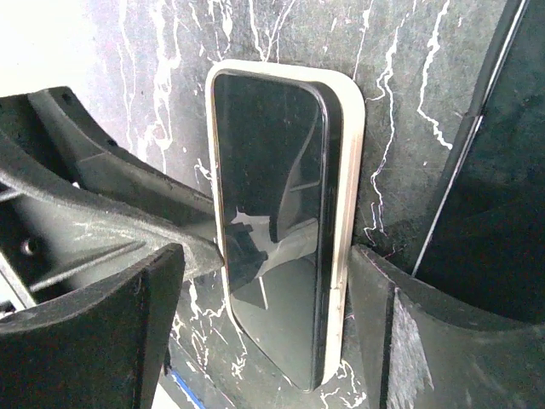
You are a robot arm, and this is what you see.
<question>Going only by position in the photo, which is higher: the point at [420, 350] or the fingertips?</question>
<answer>In the photo, the fingertips appear higher than the point at [420, 350].</answer>
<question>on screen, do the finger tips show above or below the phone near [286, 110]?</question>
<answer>The finger tips appear below the phone near [286, 110] in the picture.</answer>
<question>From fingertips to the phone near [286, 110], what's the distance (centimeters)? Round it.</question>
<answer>The phone near [286, 110] is 6 cm away.</answer>
